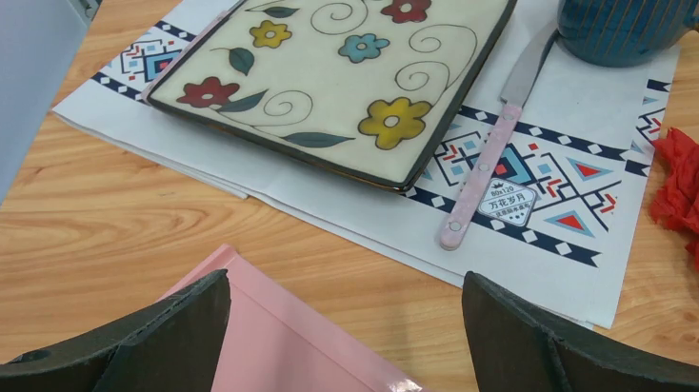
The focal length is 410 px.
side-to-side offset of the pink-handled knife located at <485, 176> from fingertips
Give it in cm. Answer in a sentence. The side offset from the fingertips to the pink-handled knife located at <485, 176> works out to 8.2cm right.
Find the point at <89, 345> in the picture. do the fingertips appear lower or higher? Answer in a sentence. The fingertips are higher in the picture.
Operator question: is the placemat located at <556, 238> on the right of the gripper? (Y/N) Y
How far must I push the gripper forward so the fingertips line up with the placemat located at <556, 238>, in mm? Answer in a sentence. In the pointing direction, the distance still to close between the jaws and the placemat located at <556, 238> is 58mm.
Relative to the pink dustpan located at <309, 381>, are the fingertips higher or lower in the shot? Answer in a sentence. In the shot, the fingertips appear higher than the pink dustpan located at <309, 381>.
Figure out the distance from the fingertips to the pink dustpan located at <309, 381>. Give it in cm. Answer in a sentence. Measured at the fingertips, my distance to the pink dustpan located at <309, 381> is 7.8cm.
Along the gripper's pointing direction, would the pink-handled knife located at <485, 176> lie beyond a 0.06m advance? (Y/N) Y
